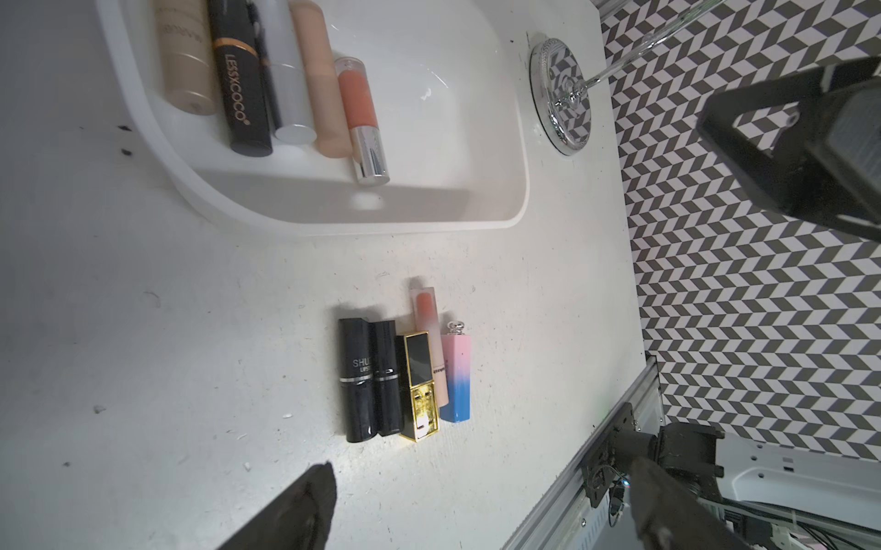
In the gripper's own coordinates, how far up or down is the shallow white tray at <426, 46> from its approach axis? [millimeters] Up by 145 mm.
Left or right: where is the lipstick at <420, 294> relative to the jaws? Left.
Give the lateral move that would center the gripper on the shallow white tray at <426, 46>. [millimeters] Left by 33 mm.
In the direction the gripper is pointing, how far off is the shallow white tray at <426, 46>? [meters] 0.249 m.
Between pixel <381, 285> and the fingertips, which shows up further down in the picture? The fingertips.
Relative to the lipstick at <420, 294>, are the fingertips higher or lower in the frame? Lower.
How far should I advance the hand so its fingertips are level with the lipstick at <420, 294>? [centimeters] 17.4 cm.
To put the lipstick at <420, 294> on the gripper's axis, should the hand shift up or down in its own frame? Down.
